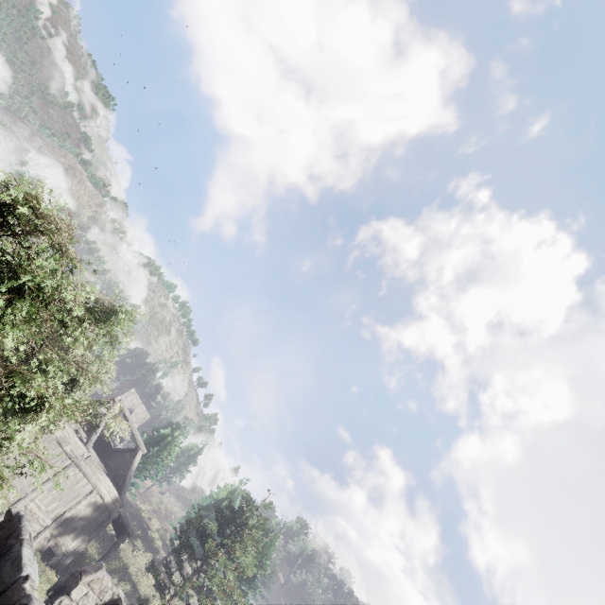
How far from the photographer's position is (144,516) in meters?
40.8

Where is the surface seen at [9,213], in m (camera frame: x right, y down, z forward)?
(-3.25, -0.99, 3.36)

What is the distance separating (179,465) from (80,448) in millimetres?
45034

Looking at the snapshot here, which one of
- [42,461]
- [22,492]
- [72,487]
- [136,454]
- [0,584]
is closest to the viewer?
[42,461]

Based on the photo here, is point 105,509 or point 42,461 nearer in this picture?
point 42,461

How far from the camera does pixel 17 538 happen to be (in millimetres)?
6242

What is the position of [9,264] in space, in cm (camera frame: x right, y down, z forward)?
(-362, -47, 375)

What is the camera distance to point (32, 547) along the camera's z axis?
632 cm

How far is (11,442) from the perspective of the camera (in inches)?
190

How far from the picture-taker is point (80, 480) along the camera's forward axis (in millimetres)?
18391

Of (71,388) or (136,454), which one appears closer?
(71,388)

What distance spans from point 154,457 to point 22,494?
48.5 feet

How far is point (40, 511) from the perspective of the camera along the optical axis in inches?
671

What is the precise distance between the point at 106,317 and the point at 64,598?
32.8 ft

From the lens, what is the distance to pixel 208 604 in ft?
59.0

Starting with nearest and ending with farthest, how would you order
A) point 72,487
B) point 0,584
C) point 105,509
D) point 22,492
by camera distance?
point 0,584, point 22,492, point 72,487, point 105,509

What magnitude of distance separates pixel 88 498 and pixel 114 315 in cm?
2035

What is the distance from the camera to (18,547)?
6.02 metres

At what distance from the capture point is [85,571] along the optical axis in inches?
372

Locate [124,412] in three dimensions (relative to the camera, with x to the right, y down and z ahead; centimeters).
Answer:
(-1419, 877, 2409)

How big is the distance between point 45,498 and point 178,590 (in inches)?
364

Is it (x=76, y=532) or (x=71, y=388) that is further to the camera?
(x=76, y=532)

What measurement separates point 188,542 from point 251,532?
4417mm
